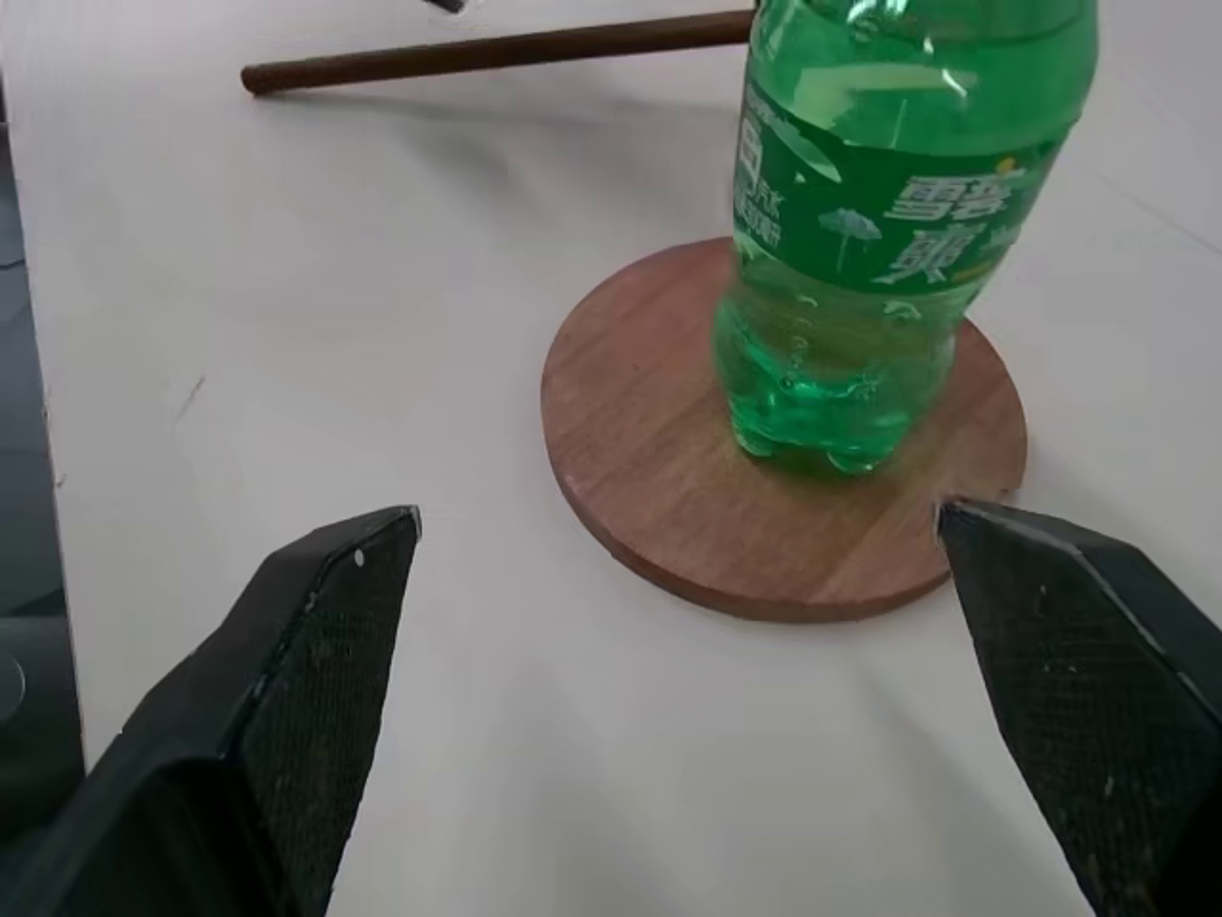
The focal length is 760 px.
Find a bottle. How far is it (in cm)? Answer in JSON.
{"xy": [905, 125], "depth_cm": 11.9}
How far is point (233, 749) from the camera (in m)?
0.056
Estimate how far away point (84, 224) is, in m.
0.291
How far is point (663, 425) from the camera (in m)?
0.217
